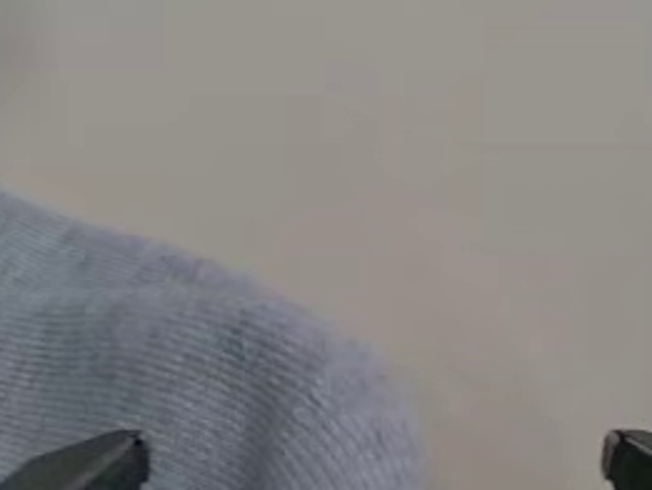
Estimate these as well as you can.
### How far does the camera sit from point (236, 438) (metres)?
0.101 m

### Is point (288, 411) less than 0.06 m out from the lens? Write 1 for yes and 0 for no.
0

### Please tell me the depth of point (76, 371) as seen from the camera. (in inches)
4.5 in

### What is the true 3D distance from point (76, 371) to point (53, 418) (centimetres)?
0.6 cm

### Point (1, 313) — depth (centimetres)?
12.6 cm

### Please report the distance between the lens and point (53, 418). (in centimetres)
11.2 cm

